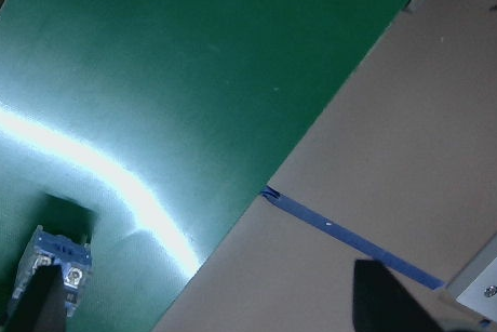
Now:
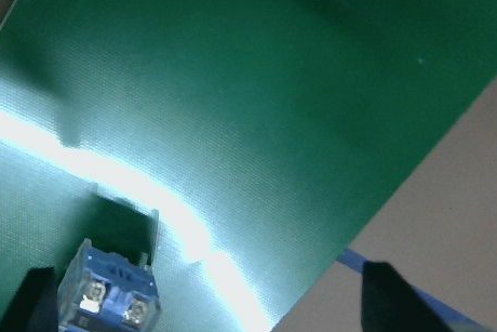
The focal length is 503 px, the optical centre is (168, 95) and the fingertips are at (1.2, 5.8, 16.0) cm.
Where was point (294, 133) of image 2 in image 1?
[211, 114]
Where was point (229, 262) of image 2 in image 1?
[160, 228]
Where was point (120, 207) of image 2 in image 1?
[67, 202]
